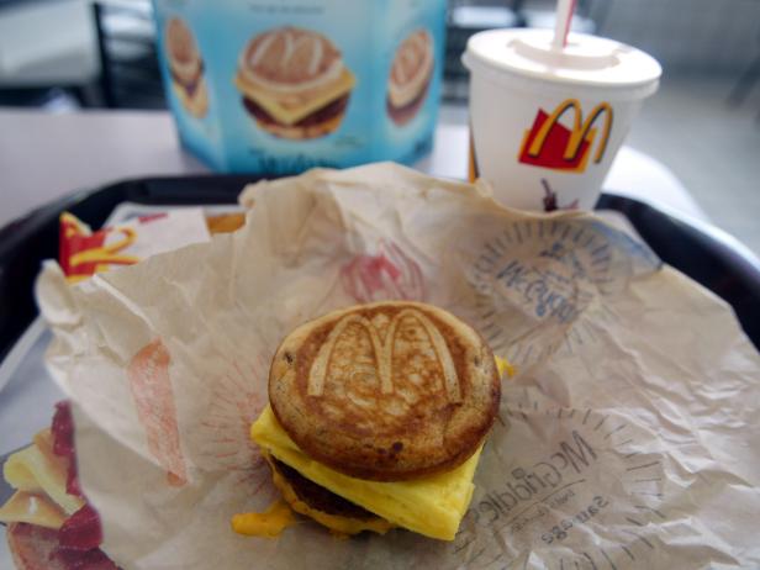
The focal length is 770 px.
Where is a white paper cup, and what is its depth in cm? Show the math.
Location: (552, 114)
Edge pixels: (487, 180), (618, 42)
Apparent size = sqrt((618 - 487)^2 + (180 - 42)^2) = 190 px
True size ≈ 9.1 cm
Distance = focal length * true size / apparent size = 770 * 9.1 / 190 = 36.9 cm
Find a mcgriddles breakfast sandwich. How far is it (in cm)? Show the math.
Location: (379, 420)
Edge pixels: (238, 531), (475, 333)
Apparent size = sqrt((475 - 238)^2 + (531 - 333)^2) = 309 px
True size ≈ 11.9 cm
Distance = focal length * true size / apparent size = 770 * 11.9 / 309 = 29.7 cm
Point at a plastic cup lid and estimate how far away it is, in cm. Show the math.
Location: (561, 63)
Edge pixels: (468, 48), (660, 70)
Apparent size = sqrt((660 - 468)^2 + (70 - 48)^2) = 193 px
True size ≈ 9.1 cm
Distance = focal length * true size / apparent size = 770 * 9.1 / 193 = 36.3 cm
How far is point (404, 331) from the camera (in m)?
0.328
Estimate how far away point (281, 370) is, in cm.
31.0
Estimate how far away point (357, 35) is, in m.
0.405
